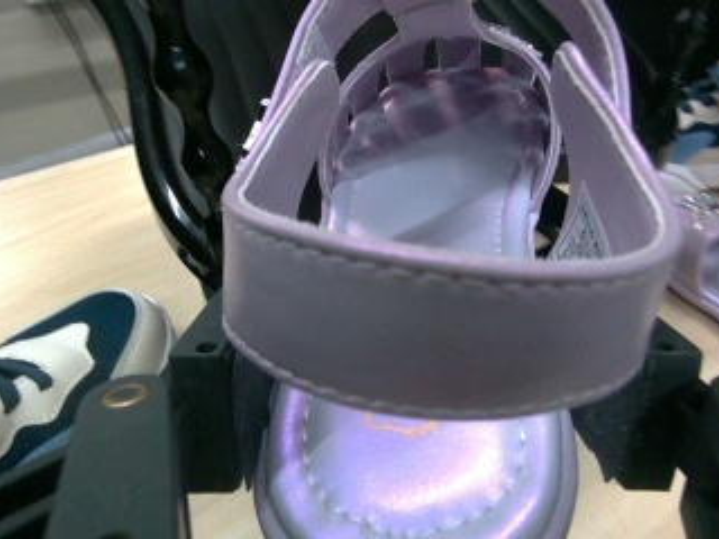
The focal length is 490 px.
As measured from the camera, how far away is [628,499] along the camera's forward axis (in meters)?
0.216

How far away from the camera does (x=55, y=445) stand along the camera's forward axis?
0.643 feet

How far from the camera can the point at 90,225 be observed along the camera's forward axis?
0.373 meters

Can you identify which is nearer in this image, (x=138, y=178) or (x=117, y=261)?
(x=117, y=261)

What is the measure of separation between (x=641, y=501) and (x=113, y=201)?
0.405 meters

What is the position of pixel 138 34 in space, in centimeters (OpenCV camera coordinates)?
(-6.4, -6.8, 14.0)

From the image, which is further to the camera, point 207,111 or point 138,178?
point 138,178

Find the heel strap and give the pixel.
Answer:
(446, 326)

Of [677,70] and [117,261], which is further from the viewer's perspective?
[117,261]

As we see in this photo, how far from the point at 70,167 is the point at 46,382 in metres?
0.297

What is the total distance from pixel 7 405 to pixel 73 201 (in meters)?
0.252

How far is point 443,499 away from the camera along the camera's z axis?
2.79 inches

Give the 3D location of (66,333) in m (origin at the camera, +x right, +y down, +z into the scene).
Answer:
(-0.141, 0.031, 0.235)

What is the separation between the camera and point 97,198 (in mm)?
398

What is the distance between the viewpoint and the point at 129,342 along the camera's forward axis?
239mm

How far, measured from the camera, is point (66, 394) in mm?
207

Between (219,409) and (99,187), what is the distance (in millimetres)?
401

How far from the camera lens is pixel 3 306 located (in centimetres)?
31.5

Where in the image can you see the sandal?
(441, 225)
